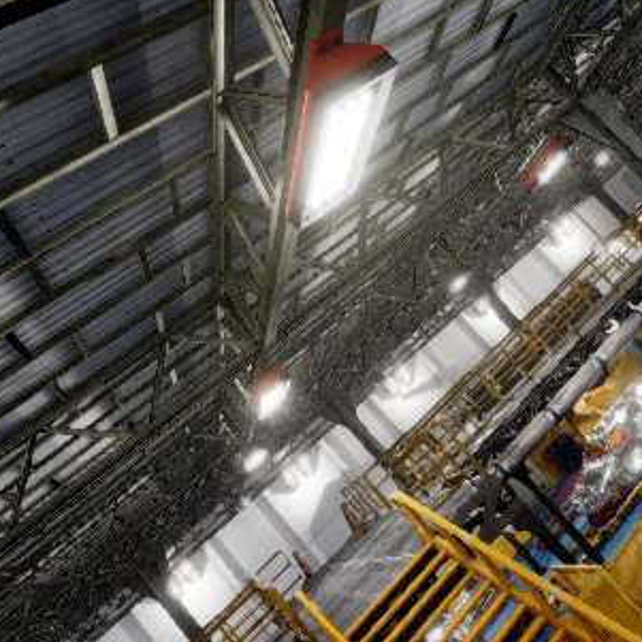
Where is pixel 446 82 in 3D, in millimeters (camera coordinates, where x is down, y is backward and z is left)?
(-3546, -9551, -1867)

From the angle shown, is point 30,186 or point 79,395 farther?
point 79,395

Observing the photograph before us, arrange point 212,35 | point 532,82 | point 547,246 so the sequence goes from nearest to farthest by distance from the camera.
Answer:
1. point 212,35
2. point 532,82
3. point 547,246

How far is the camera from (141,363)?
10.6m

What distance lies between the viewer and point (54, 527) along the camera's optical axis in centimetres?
1521

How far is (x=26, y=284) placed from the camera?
256 inches

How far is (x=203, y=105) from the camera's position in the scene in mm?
5948

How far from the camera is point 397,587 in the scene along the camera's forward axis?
38.0 feet

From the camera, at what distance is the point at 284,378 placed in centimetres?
1098

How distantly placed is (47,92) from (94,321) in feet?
12.8

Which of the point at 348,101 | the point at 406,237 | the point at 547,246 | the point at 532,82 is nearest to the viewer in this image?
the point at 348,101

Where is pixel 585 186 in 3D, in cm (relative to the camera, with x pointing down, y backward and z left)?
(-635, -2997, -1238)

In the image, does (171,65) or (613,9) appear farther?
(613,9)

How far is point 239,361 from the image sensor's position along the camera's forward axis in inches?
387

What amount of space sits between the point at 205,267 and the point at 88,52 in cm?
478

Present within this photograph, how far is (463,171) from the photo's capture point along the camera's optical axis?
1564 centimetres

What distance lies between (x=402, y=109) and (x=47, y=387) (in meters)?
5.75

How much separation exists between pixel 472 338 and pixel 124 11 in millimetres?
40592

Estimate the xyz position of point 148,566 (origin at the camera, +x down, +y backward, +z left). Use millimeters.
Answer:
(7368, -22986, 5116)

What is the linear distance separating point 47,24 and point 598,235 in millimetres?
48410

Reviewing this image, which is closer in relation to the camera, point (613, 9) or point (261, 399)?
point (261, 399)

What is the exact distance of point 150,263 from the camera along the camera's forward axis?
25.9 feet

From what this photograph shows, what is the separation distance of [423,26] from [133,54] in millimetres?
3883
